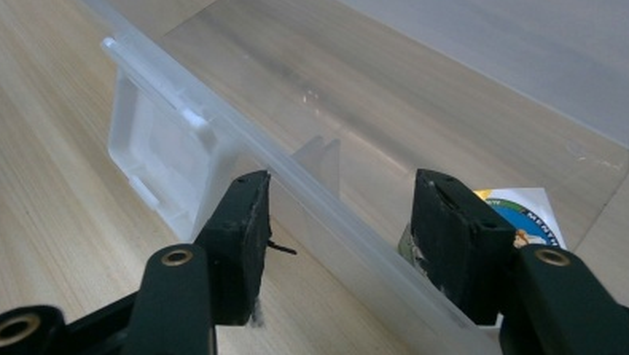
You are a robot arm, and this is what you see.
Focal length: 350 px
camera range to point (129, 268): 0.187 m.
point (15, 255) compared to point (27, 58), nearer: Point (15, 255).
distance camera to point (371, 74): 0.238 m.
